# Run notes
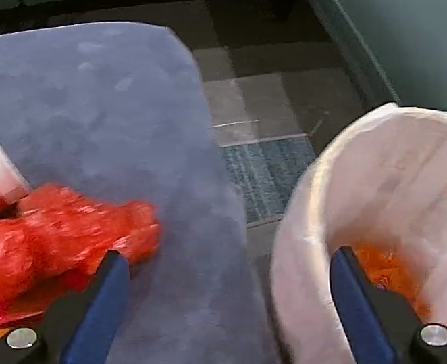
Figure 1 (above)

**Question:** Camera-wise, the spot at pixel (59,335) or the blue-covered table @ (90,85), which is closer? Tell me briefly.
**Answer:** I'd say the spot at pixel (59,335).

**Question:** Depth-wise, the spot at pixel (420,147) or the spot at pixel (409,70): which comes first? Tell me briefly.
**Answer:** The spot at pixel (420,147) is closer to the camera.

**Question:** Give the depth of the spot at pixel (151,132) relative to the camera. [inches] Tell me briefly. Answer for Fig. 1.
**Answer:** Its depth is about 14.7 in.

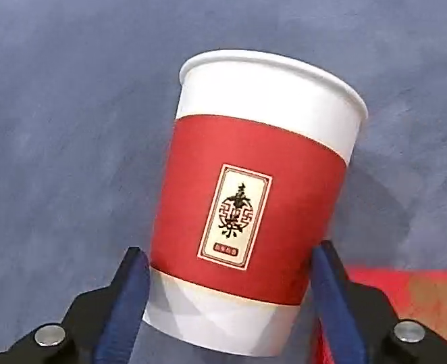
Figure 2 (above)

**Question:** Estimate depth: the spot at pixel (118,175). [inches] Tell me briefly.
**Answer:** 7.1 in from the camera.

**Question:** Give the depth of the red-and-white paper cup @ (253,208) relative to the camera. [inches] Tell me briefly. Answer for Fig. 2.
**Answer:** The red-and-white paper cup @ (253,208) sits about 4.6 in away.

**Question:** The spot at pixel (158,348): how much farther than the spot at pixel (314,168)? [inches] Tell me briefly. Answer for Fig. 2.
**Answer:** That's about 1.5 in.

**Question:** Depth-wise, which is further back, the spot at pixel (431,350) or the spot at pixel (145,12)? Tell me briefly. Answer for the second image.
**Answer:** That would be the spot at pixel (145,12).

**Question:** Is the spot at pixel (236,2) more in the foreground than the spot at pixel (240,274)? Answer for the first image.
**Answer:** no

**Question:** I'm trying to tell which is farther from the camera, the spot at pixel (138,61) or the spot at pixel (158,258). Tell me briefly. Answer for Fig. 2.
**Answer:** My answer is the spot at pixel (138,61).

